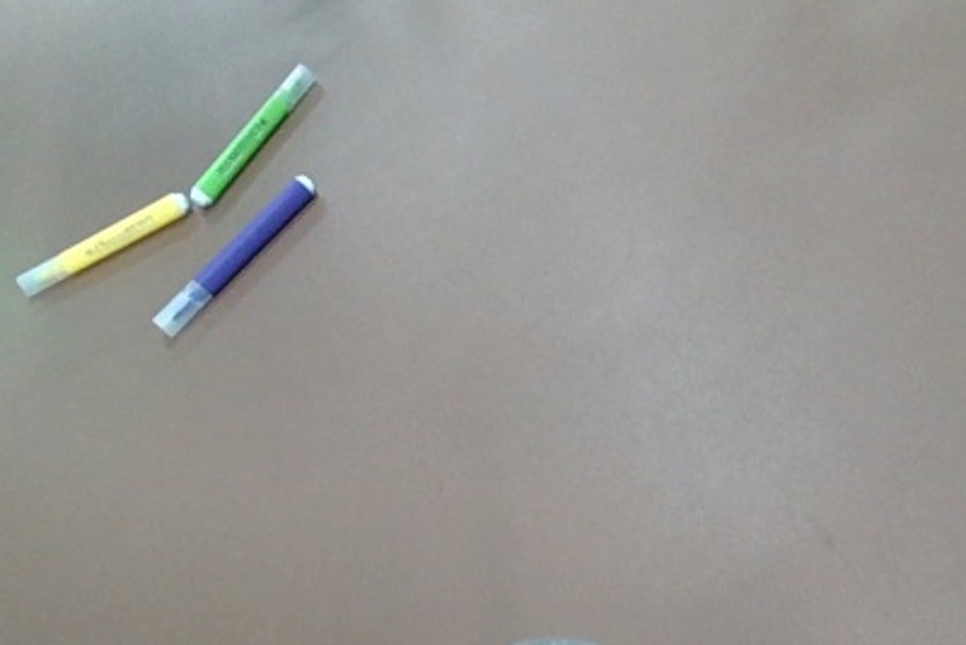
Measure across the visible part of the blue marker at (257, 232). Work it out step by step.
Physical span ≈ 13.0 cm
Endpoints: (162, 329), (310, 180)
Span in the image = √((310 − 162)² + (329 − 180)²) = 210 px
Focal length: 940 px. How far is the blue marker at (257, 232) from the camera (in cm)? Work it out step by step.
Depth = focal length × physical span ÷ span in the image = 940 × 13.0 ÷ 210 = 58.2 cm
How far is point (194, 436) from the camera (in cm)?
51.1
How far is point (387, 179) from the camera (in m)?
0.58
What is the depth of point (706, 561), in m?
0.37
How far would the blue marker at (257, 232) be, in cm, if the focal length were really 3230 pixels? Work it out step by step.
Depth = focal length × physical span ÷ span in the image = 3230 × 13.0 ÷ 210 = 200.0 cm
